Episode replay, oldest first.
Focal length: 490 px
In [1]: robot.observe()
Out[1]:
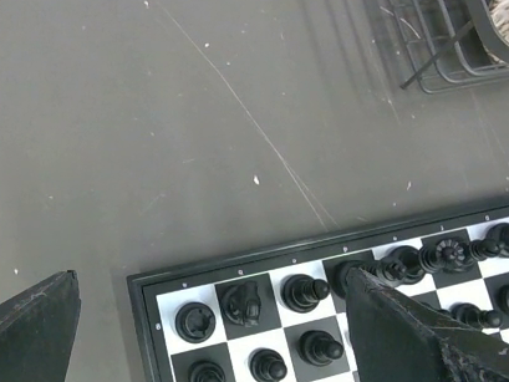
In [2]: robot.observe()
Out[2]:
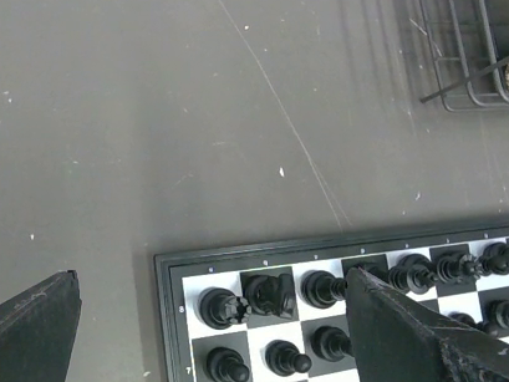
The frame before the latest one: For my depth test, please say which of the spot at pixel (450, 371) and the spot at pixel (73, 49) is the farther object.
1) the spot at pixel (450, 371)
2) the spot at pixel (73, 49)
2
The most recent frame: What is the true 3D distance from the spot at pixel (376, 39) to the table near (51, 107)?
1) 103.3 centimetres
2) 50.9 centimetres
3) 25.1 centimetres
3
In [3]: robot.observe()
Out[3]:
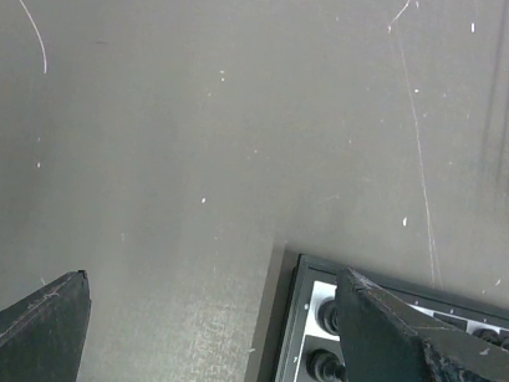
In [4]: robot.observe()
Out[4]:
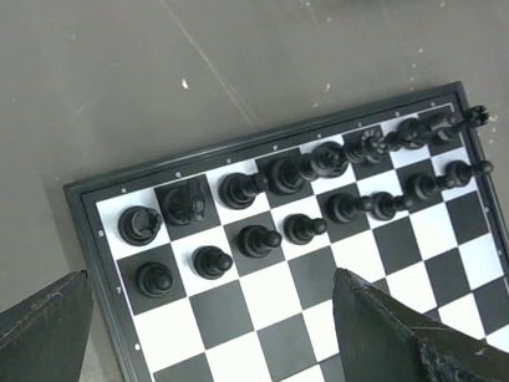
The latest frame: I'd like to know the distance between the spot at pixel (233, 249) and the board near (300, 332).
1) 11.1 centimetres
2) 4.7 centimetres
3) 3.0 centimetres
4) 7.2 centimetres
4
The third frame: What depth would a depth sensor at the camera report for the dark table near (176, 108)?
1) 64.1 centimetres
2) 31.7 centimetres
2
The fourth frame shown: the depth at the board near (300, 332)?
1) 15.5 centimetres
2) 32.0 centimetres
2
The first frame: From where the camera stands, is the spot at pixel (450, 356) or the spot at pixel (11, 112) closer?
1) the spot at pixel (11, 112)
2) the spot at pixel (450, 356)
2
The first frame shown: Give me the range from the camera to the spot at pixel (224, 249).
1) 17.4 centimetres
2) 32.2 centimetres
2
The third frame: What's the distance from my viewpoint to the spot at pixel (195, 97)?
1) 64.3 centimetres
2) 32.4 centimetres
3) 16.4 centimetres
2
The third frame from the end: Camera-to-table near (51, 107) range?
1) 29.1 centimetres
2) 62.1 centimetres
1
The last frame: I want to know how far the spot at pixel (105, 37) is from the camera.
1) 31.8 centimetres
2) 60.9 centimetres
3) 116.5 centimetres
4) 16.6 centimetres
1
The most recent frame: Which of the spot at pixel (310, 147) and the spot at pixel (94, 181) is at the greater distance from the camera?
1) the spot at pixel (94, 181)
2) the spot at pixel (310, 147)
2
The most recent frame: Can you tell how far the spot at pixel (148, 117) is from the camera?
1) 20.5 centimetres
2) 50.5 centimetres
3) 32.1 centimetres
3
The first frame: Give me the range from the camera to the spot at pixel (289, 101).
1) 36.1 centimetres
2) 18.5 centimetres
1
